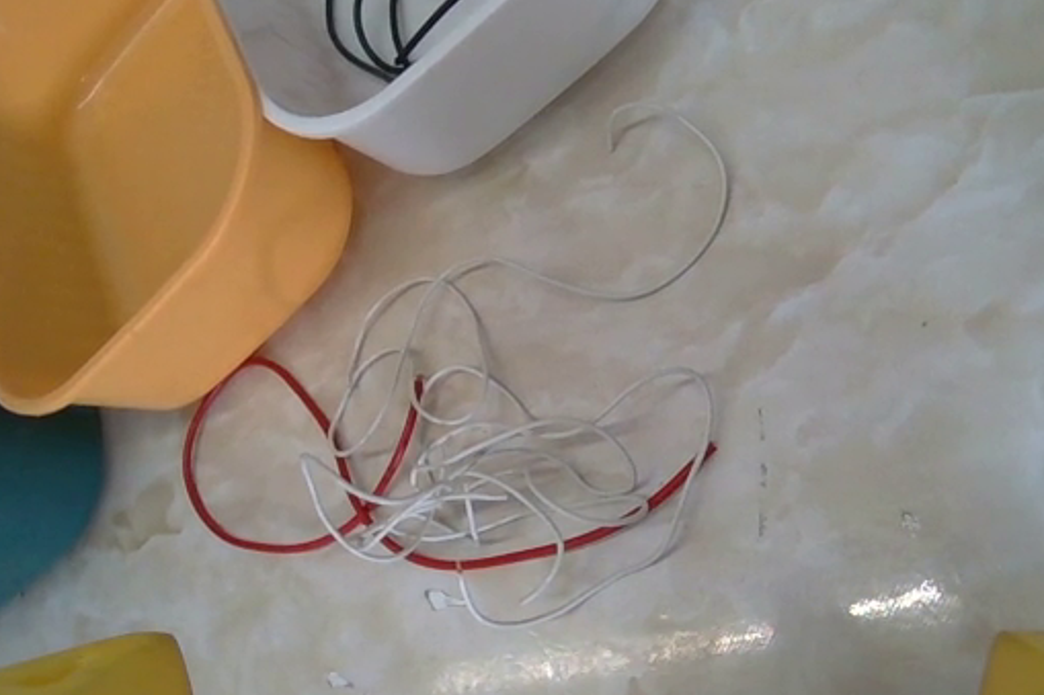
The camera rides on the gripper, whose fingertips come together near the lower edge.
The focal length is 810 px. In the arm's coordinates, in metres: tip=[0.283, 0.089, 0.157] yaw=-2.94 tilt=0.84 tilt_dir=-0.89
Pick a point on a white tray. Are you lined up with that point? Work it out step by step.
White tray: at (540, 64)
Spot straight below the gripper: (828, 625)
Gap right in the image ≈ -0.071 m
Gap up in the image ≈ 0.179 m
Image right, in the arm's axes = (cos(yaw), sin(yaw)) = (cos(-2.94), sin(-2.94)) = (-0.980, -0.200)
Image up, in the arm's axes = (-sin(yaw), cos(yaw)) = (0.200, -0.980)
Move = gap right × image right + gap up × image up = -0.071 × (-0.980, -0.200) + 0.179 × (0.200, -0.980) = (0.105, -0.161) m
New position = tip + move = (0.283, 0.089) + (0.105, -0.161) = (0.388, -0.072) m
Distance to move = √(0.105² + (-0.161)²) = 0.192 m
Lined up (within 0.02 m)? 0.192 ≥ 0.02, so no
